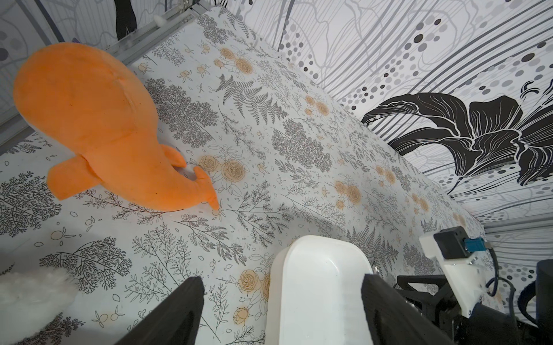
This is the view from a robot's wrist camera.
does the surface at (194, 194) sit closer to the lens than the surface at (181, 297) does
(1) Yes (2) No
2
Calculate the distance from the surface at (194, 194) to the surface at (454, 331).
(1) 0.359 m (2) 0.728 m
1
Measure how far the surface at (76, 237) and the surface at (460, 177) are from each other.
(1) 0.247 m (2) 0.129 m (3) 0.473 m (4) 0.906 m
4
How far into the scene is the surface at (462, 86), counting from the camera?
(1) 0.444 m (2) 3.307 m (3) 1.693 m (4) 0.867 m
1
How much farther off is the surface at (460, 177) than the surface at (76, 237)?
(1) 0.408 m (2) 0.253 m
1
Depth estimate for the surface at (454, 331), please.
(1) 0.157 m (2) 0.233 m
2
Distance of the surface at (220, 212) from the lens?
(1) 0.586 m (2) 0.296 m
2
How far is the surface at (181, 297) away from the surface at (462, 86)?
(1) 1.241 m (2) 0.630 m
2
